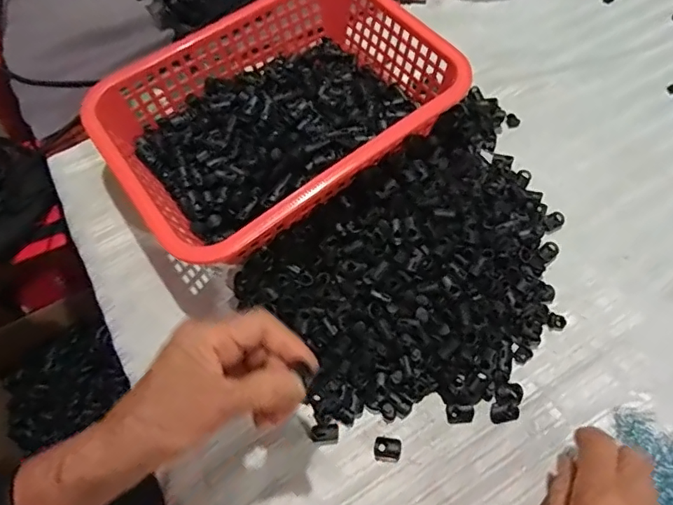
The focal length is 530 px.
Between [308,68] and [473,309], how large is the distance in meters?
0.291

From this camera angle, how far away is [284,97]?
1.654ft

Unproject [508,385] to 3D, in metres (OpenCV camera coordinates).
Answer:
(0.134, 0.103, 0.411)

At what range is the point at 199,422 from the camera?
0.291 m

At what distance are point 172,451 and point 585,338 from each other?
1.065ft

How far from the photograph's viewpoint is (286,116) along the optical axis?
1.607 ft

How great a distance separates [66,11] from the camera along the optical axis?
0.606 meters

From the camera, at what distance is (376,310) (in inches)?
16.18

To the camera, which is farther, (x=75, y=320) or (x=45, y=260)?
(x=75, y=320)

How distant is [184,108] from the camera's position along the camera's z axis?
508 millimetres

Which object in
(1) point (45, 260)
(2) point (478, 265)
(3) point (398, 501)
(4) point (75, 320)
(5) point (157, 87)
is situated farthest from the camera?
(4) point (75, 320)

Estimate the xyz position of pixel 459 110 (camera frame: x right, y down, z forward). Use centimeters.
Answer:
(12.0, -13.8, 50.0)

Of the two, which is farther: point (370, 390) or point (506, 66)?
point (506, 66)

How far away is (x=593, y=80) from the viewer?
0.551m

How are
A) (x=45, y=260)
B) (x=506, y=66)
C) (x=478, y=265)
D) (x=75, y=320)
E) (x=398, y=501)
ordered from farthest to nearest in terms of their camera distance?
(x=75, y=320), (x=45, y=260), (x=506, y=66), (x=478, y=265), (x=398, y=501)

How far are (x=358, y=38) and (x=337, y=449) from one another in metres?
0.406

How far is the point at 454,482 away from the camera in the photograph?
381 mm

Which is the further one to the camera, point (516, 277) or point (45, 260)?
point (45, 260)

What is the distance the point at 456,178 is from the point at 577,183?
129 millimetres

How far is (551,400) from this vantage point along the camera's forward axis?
15.87 inches

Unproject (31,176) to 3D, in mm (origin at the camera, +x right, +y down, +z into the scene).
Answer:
(-426, -108, 744)

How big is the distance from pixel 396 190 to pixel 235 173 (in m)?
0.141

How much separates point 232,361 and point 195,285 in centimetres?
16.6
